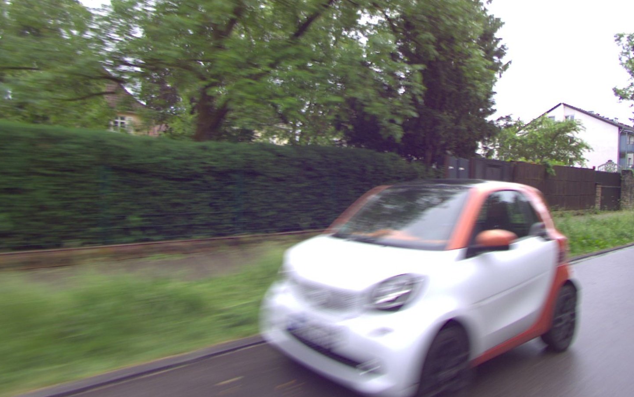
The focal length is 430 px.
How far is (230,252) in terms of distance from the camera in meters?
8.39

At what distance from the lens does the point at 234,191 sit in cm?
901

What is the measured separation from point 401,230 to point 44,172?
5682 mm

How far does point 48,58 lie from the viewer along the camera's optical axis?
353 inches

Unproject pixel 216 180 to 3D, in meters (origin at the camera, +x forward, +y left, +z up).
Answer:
(8.78, 2.01, 0.34)

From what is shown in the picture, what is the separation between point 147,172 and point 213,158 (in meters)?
1.22

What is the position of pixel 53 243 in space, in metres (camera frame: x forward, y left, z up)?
(7.16, 4.20, -0.68)

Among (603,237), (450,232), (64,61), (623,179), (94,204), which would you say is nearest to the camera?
(450,232)

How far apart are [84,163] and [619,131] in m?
61.7

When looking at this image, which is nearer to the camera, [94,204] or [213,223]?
[94,204]

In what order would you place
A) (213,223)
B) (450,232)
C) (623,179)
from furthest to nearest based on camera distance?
(623,179)
(213,223)
(450,232)

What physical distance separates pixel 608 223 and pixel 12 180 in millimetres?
14498

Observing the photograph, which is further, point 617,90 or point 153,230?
point 617,90

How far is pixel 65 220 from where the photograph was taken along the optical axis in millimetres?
7162

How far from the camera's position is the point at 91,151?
24.1 ft

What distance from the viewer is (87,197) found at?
24.1 feet

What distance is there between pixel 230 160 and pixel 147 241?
2151 millimetres

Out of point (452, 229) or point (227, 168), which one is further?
point (227, 168)

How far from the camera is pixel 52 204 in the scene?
6977mm

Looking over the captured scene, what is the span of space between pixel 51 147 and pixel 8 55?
5326mm

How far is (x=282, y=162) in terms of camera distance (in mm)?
9600

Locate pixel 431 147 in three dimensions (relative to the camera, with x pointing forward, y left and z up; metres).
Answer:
(14.45, -3.87, 1.65)

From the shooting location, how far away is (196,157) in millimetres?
8356
